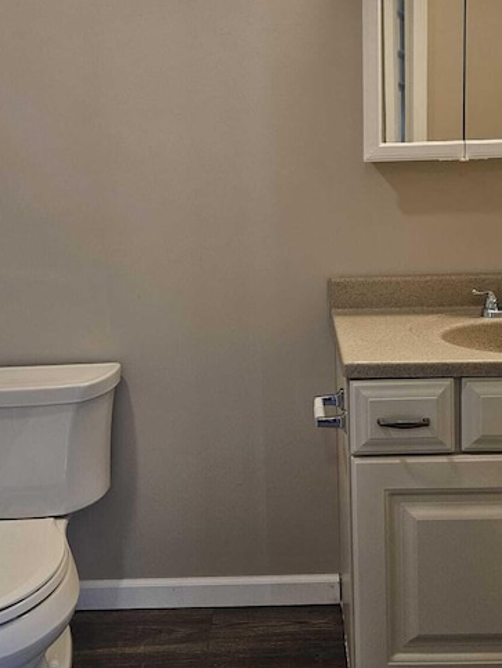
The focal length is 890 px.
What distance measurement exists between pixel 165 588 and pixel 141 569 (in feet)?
0.29

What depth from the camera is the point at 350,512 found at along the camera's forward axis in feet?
6.68

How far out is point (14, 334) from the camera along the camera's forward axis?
8.22ft

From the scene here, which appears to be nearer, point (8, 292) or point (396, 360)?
point (396, 360)

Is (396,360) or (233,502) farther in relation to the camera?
(233,502)

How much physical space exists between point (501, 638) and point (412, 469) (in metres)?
0.44

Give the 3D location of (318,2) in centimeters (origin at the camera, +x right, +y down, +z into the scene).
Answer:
(18, -87, 226)

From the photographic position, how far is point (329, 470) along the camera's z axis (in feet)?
8.39

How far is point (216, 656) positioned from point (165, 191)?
4.05 feet

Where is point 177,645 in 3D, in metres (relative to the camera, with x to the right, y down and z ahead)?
(-0.19, 0.83, 2.48)

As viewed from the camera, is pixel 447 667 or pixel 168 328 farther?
pixel 168 328

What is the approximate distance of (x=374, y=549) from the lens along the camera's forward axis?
1.98 metres

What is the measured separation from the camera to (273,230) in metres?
2.41

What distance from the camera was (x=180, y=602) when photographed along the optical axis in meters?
2.65

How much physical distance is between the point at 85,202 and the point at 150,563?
1.05 m

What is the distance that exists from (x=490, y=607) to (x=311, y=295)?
3.00 feet

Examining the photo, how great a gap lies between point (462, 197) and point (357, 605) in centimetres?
108

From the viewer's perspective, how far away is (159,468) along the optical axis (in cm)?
258

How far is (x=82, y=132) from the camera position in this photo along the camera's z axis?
2374 millimetres

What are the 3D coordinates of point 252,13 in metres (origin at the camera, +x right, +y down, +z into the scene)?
(0.00, -0.84, 2.28)

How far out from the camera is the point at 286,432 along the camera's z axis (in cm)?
254
